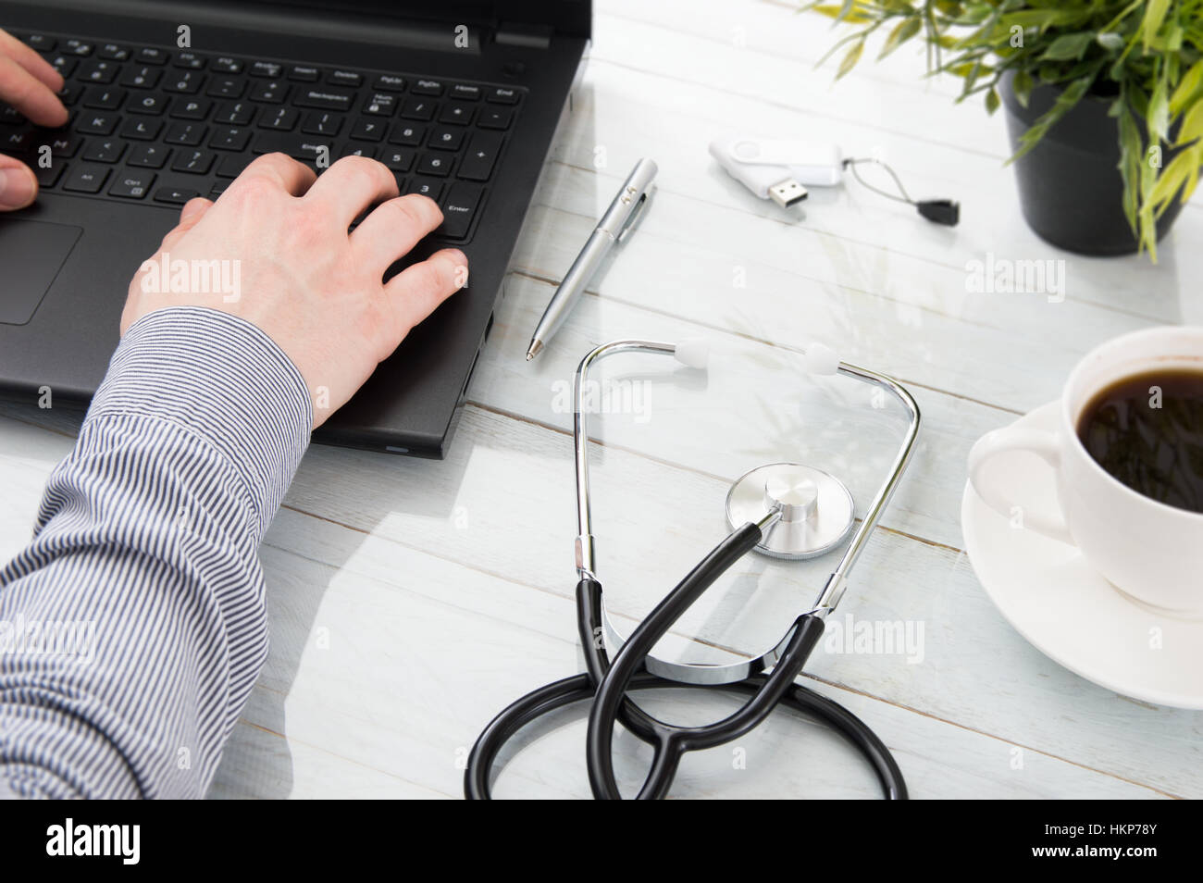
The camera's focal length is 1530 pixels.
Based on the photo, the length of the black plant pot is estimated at 4.6 inches.
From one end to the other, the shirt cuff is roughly 3.9 inches.
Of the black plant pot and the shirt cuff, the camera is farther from the black plant pot.
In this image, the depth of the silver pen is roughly 33.2 inches.
